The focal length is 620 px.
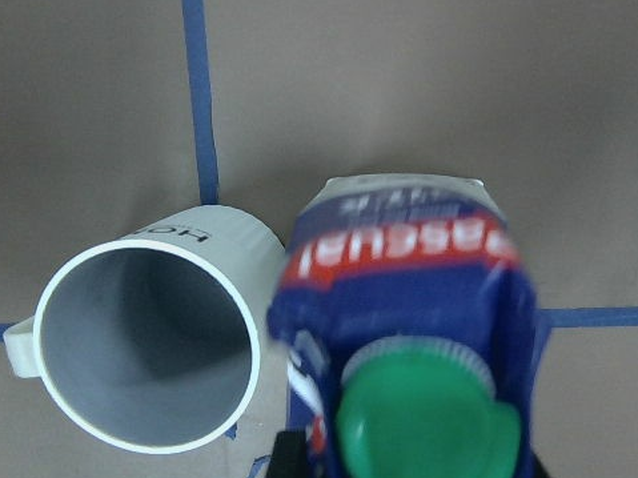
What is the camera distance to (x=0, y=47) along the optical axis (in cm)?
30.8

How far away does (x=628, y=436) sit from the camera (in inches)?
12.22

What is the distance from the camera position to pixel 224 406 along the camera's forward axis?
250mm

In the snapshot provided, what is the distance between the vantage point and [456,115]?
28.7 cm

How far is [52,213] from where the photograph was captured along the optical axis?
32.4cm

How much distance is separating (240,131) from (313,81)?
4.3 centimetres

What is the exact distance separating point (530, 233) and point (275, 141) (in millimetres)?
131

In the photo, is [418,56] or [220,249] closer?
[220,249]

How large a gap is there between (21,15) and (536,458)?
298mm

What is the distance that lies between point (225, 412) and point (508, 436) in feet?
0.478

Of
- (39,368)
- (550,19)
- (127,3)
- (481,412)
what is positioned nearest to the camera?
(481,412)

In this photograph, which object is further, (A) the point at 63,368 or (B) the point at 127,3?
(B) the point at 127,3

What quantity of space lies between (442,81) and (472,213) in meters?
0.157

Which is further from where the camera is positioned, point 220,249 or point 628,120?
point 628,120

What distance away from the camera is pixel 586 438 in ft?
1.028

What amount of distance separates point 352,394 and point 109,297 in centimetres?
18.8

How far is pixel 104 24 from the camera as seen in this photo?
0.981ft

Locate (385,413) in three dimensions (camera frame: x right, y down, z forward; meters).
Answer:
(0.013, 0.033, 0.118)

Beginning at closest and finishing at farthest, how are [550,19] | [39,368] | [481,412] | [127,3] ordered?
1. [481,412]
2. [39,368]
3. [550,19]
4. [127,3]

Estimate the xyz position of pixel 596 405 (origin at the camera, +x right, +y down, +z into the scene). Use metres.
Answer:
(0.141, 0.085, 0.309)

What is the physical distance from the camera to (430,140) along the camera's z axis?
0.291m

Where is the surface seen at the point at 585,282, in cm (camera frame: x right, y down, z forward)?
(13.0, 2.1, 29.6)

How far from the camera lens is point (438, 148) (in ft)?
0.957
